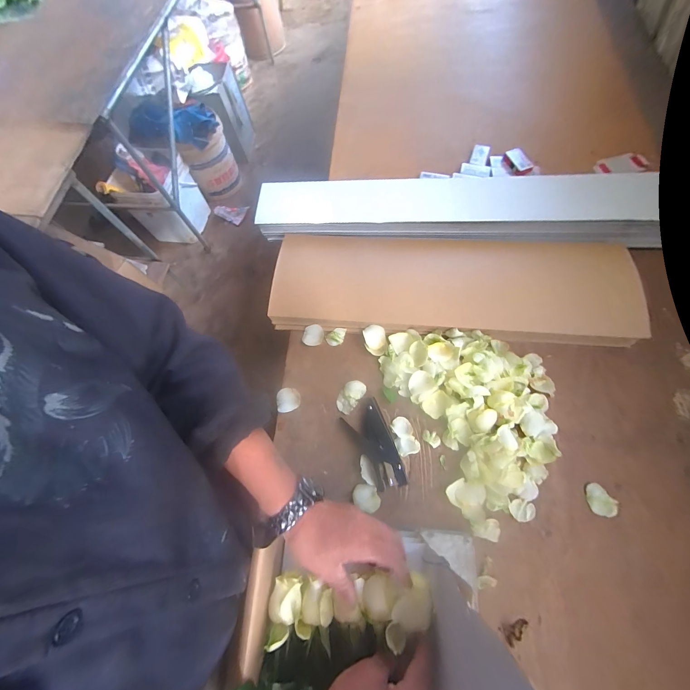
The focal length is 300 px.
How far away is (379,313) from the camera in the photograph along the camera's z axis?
59.4cm

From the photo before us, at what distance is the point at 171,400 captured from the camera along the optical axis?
299mm

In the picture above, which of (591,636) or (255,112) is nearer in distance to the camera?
(591,636)

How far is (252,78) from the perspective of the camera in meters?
2.027

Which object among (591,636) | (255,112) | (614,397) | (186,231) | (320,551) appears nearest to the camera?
(320,551)

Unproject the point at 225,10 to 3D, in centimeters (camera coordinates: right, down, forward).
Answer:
(-68.4, -192.2, 173.5)

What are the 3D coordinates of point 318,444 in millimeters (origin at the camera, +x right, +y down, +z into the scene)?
(-50, 183, 556)

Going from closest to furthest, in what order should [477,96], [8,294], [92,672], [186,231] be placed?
[8,294] < [92,672] < [477,96] < [186,231]

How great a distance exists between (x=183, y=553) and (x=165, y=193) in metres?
1.486

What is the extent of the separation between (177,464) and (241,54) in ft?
8.422

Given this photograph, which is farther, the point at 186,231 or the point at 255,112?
the point at 255,112

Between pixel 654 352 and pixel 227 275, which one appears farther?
pixel 227 275

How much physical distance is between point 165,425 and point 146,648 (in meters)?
0.144

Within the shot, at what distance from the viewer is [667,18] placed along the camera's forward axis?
898 millimetres

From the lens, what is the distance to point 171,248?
163.3 cm

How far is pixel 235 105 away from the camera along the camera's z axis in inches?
64.43

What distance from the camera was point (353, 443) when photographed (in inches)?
21.47

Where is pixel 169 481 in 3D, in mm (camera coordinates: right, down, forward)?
(-126, 98, 217)

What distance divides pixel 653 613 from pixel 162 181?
1.898m

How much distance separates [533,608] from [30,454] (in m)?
0.634

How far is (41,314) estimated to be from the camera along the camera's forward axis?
160 millimetres

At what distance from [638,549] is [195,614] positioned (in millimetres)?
619

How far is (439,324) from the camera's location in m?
0.579
